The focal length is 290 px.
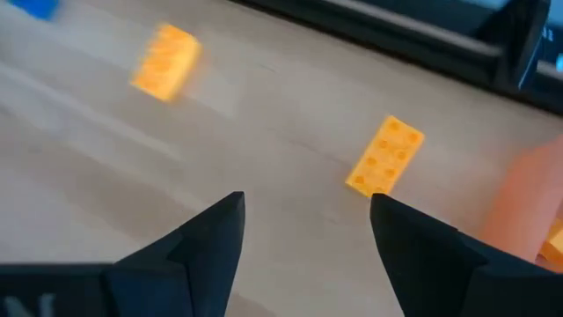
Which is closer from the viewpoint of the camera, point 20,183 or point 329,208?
point 329,208

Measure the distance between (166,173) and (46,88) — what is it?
16.9 centimetres

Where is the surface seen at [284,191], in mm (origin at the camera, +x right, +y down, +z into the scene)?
(5, 31, 255)

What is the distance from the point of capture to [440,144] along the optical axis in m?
0.239

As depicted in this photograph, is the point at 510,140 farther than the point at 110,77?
No

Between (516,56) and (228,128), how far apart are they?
0.234 metres

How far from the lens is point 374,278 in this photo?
0.786 feet

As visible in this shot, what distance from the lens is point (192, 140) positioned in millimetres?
271

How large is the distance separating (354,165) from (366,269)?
9.0 centimetres

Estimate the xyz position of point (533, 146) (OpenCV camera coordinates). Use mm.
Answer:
(207, -9, 228)

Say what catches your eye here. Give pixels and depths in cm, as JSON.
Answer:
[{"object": "yellow-orange block", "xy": [385, 158], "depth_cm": 22.6}]

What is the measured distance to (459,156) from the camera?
0.237 meters

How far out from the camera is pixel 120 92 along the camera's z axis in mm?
286

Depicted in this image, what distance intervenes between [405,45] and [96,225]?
1.084 feet

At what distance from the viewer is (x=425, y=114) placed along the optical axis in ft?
0.796

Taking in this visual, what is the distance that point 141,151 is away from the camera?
27.8 centimetres

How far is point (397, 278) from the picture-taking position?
3.37 inches
